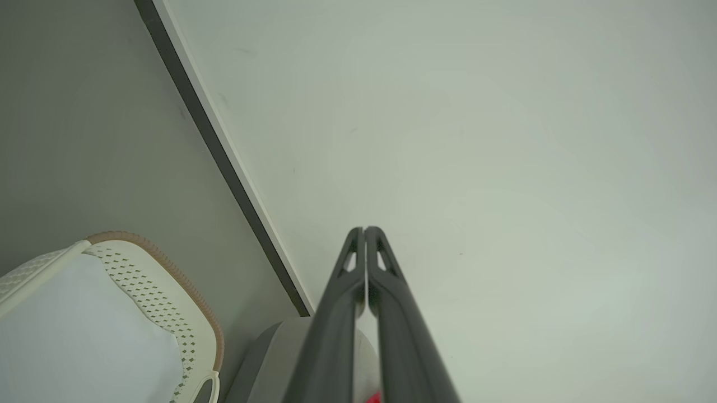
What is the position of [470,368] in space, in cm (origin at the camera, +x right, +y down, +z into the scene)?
(46.2, 63.8, 111.1)

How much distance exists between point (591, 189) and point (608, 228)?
5.47 inches

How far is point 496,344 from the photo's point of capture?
1.00 m

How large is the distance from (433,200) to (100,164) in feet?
2.24

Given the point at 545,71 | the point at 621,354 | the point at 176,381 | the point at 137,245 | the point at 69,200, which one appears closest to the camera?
the point at 137,245

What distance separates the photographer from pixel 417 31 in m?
0.51

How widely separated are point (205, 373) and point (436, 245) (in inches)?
24.19

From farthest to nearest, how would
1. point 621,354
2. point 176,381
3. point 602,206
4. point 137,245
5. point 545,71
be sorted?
1. point 621,354
2. point 602,206
3. point 545,71
4. point 176,381
5. point 137,245

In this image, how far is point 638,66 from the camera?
49.7cm

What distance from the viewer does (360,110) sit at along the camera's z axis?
60.6 centimetres

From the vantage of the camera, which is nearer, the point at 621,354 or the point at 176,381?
the point at 176,381

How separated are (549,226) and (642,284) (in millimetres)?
386

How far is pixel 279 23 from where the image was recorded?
0.53 metres

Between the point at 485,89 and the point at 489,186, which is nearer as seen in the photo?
the point at 485,89

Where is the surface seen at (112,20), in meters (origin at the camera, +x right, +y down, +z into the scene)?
(-0.460, -0.362, 0.479)

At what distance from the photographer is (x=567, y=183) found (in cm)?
64.2

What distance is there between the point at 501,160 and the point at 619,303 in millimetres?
665

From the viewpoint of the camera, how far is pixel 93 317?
0.36 m

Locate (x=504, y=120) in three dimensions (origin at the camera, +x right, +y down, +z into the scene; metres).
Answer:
(0.315, -0.204, 0.586)

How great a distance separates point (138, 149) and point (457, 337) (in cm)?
110.3

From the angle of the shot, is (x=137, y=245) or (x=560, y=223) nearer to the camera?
(x=137, y=245)

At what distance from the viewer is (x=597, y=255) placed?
74.0 centimetres

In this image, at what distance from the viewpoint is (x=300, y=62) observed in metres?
0.57
